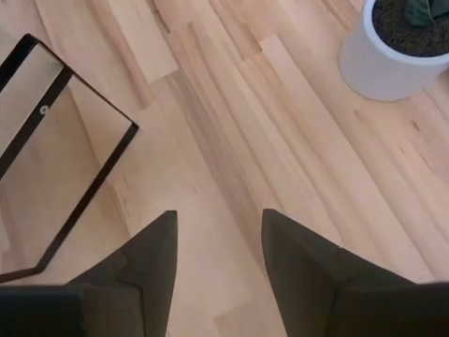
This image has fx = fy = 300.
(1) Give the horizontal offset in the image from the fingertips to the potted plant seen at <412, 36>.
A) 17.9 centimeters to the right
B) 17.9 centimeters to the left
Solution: A) 17.9 centimeters to the right
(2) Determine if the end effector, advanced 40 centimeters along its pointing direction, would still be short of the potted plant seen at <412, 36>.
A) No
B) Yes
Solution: A) No
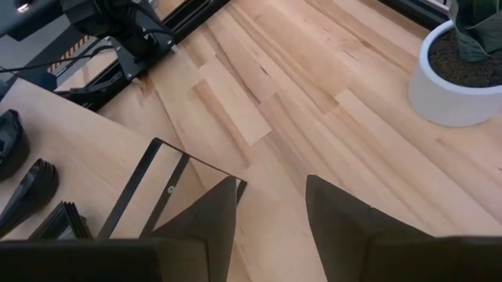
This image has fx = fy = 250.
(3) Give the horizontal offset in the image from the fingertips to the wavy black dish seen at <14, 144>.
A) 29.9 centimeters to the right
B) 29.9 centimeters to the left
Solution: B) 29.9 centimeters to the left
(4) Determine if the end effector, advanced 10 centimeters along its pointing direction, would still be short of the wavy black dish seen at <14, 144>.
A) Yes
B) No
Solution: A) Yes
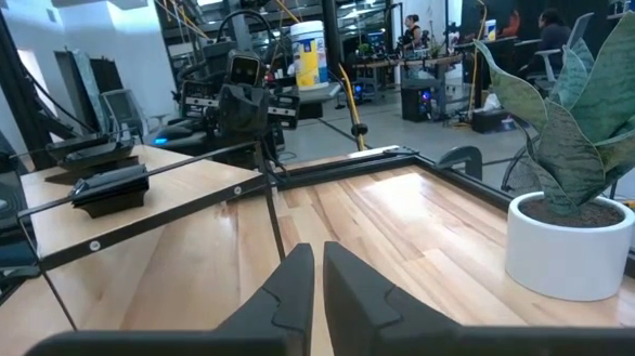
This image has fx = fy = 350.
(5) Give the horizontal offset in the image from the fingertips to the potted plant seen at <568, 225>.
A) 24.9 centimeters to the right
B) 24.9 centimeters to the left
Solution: A) 24.9 centimeters to the right
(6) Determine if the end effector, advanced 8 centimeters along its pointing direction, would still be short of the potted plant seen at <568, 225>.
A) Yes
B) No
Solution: A) Yes
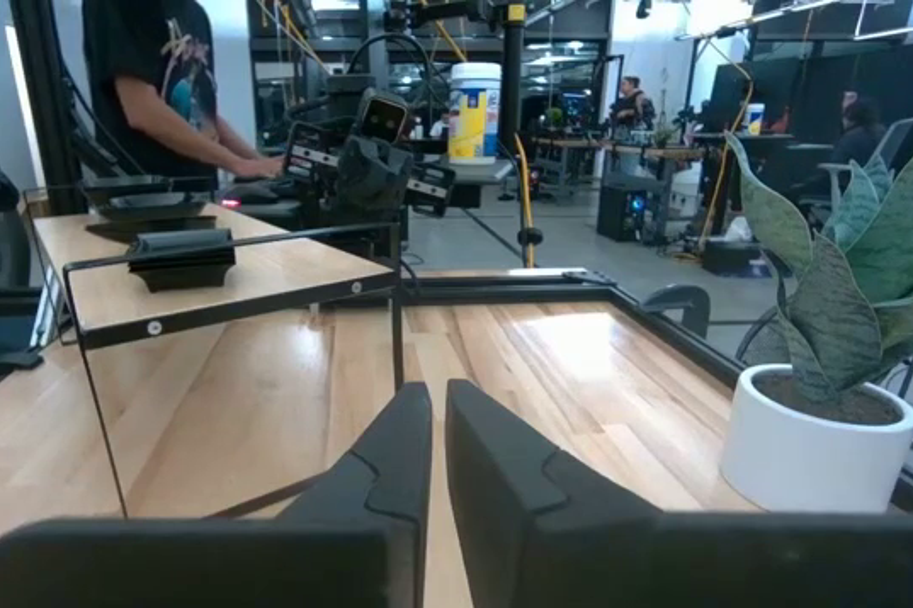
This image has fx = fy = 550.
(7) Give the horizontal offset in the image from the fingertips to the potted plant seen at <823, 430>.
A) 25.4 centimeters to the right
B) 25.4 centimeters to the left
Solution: A) 25.4 centimeters to the right
